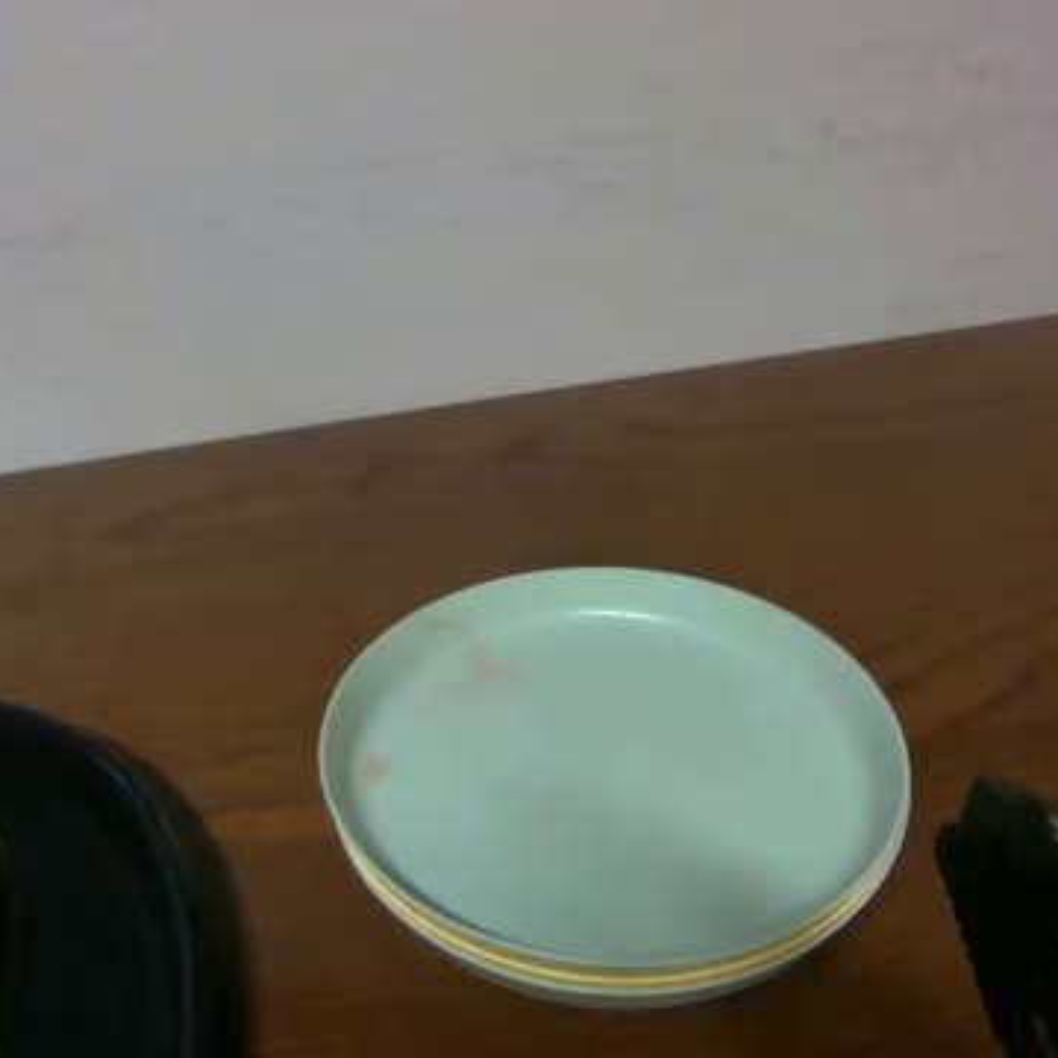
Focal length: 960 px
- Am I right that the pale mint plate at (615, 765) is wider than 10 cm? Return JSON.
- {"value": true}
